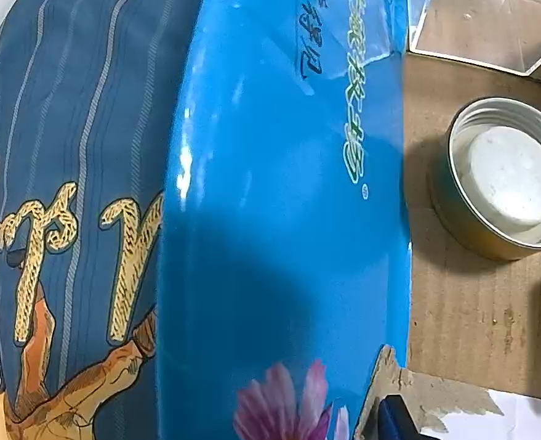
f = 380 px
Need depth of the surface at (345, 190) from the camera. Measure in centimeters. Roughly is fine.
10
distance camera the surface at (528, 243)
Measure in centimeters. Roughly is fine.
12
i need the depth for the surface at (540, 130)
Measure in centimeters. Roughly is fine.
12
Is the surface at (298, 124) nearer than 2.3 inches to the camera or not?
Nope
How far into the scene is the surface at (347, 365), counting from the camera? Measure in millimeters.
92
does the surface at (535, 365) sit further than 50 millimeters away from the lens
Yep
